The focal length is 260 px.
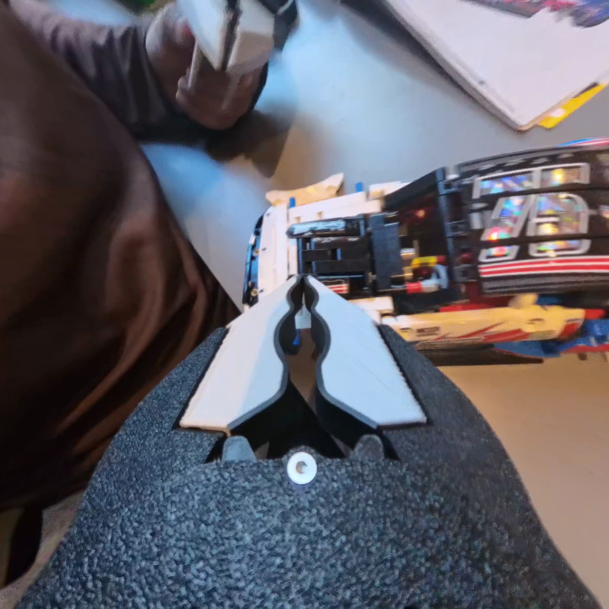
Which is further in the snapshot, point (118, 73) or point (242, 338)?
point (118, 73)

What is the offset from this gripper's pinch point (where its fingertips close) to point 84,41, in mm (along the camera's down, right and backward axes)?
(-245, -217, -100)

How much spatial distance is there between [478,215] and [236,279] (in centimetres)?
18.5

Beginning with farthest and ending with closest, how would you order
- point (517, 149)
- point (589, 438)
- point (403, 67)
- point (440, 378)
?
point (403, 67), point (517, 149), point (589, 438), point (440, 378)

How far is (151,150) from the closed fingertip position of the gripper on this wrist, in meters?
0.285

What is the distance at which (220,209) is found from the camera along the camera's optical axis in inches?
10.11

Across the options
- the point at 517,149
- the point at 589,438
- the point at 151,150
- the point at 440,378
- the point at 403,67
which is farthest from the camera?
the point at 151,150

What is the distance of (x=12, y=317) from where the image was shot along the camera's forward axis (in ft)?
0.491

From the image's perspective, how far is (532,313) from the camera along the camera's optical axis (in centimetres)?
13.2

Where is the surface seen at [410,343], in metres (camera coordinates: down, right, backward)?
(0.023, 0.064, -0.154)

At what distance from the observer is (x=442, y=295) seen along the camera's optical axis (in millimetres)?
130

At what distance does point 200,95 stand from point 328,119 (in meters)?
0.117

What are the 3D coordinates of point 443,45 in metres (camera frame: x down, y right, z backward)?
(-0.226, 0.121, -0.222)

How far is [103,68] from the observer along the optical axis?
0.840 ft

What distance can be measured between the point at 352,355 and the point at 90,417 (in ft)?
0.735

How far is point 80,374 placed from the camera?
17.7 cm

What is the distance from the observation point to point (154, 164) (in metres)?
0.294

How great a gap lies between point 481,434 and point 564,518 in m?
0.164

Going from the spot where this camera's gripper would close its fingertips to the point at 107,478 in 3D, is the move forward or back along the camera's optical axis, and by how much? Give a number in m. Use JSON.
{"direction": "back", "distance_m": 0.100}

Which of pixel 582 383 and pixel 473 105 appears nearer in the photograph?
pixel 582 383

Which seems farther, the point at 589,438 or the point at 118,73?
the point at 118,73

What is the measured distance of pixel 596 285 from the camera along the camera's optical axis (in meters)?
0.111

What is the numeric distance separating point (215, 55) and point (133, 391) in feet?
0.800

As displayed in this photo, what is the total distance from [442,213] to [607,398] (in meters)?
0.153

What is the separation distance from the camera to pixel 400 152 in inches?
8.83

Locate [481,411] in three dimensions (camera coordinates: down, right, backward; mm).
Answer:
(71, 117, -168)

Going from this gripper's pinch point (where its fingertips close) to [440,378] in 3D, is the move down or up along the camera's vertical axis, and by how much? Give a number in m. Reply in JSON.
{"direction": "down", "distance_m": 0.036}
